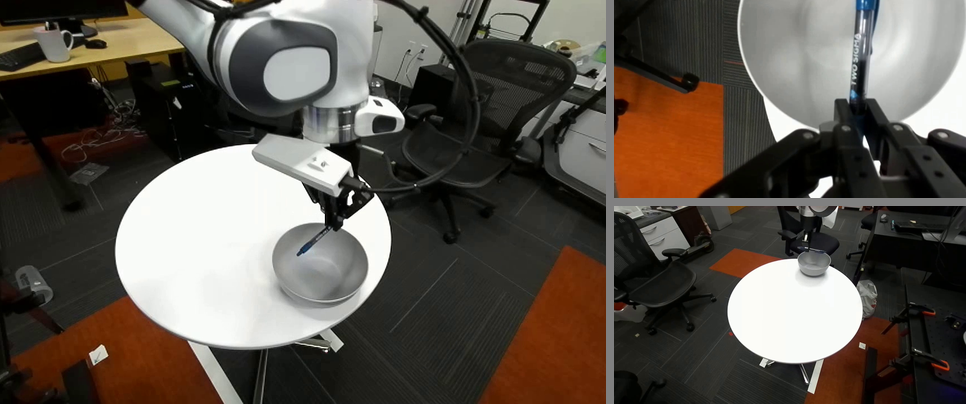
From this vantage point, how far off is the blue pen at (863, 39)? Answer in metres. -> About 0.145 m
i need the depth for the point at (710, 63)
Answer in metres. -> About 1.096 m
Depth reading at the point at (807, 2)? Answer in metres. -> About 0.249 m
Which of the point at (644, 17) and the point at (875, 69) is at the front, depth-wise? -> The point at (875, 69)
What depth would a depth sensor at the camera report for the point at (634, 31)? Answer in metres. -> About 1.096 m
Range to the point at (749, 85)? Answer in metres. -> About 1.104 m
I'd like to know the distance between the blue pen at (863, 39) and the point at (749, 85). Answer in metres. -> About 0.981 m
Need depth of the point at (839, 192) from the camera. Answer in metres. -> About 0.089 m
